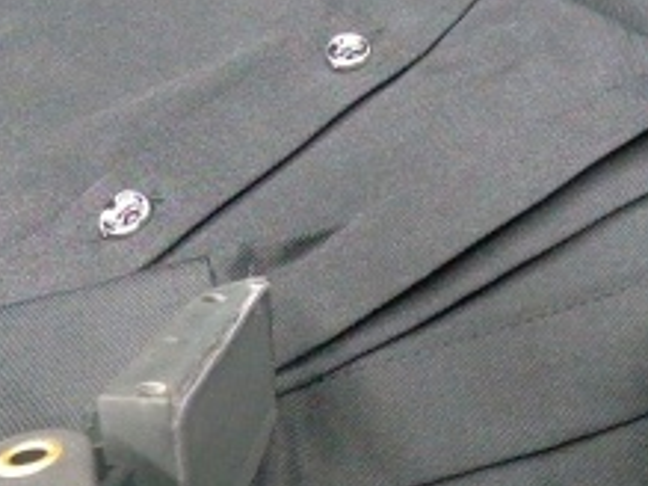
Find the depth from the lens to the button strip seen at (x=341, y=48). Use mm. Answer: About 162 millimetres.
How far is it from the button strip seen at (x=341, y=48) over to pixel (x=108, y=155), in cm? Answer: Roughly 6.1 centimetres.
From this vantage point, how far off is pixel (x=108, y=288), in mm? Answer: Depth: 110 millimetres.
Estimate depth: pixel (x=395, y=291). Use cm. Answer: Estimated at 11.5 centimetres.
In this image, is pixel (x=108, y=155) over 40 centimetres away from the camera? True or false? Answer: False
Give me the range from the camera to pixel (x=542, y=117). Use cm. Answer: Maybe 13.4 centimetres.
